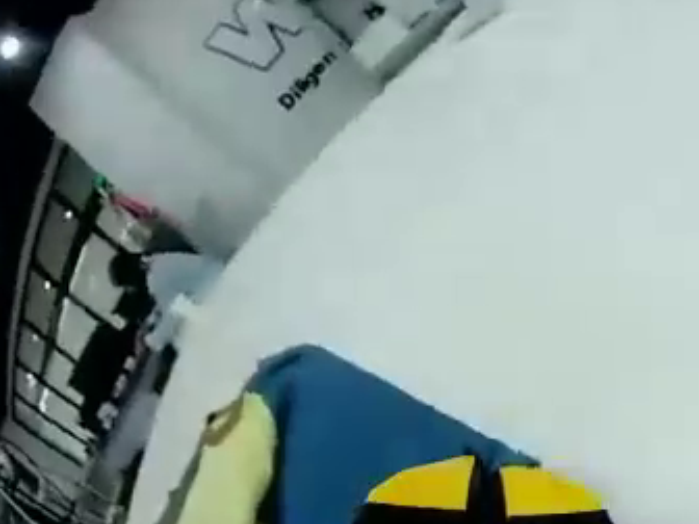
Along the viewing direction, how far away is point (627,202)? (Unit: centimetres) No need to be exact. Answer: Estimated at 19 cm.
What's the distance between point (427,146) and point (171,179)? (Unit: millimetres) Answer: Looks like 2509 mm.
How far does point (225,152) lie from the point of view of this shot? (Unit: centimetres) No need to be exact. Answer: The depth is 256 cm.
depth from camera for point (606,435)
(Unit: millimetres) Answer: The camera is 132 mm from point (606,435).
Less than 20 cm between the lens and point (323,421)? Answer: No.
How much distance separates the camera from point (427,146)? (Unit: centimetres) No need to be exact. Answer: The depth is 48 cm.
